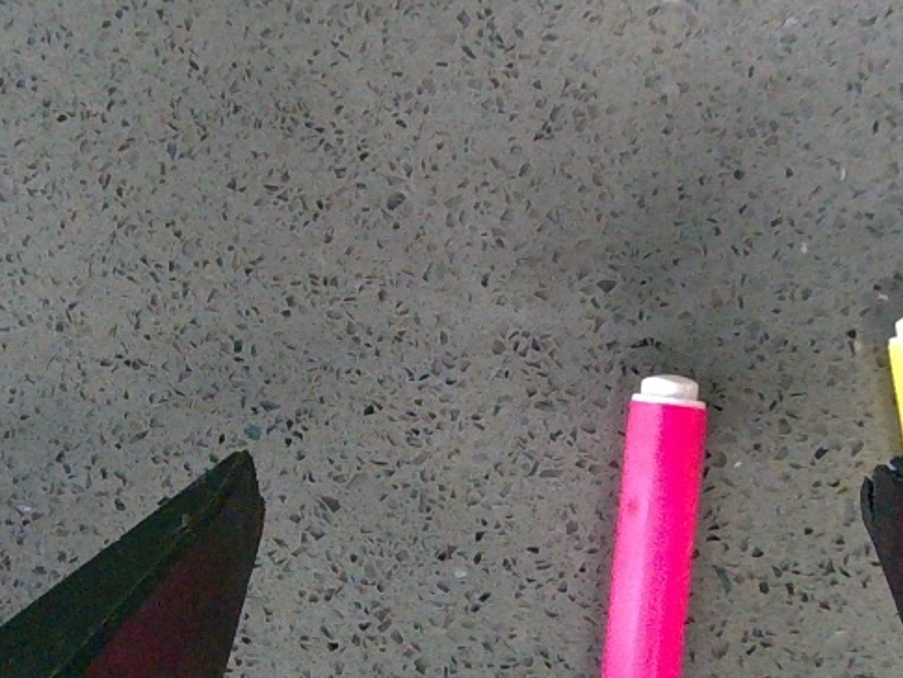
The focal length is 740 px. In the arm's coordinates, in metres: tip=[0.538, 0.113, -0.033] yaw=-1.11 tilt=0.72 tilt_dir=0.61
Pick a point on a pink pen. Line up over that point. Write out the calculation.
Pink pen: at (656, 582)
Spot straight below the gripper: (559, 468)
Offset right in the image ≈ 0.020 m
Offset up in the image ≈ -0.021 m
Image right, in the arm's axes = (cos(yaw), sin(yaw)) = (cos(-1.11), sin(-1.11)) = (0.445, -0.896)
Image up, in the arm's axes = (-sin(yaw), cos(yaw)) = (0.896, 0.445)
Move = offset right × image right + offset up × image up = 0.020 × (0.445, -0.896) + (-0.021) × (0.896, 0.445) = (-0.010, -0.027) m
Target = tip + move = (0.538, 0.113) + (-0.010, -0.027) = (0.528, 0.086) m
Length of the move = √((-0.010)² + (-0.027)²) = 0.029 m
Lined up already (within 0.02 m)? 0.029 ≥ 0.02, so no
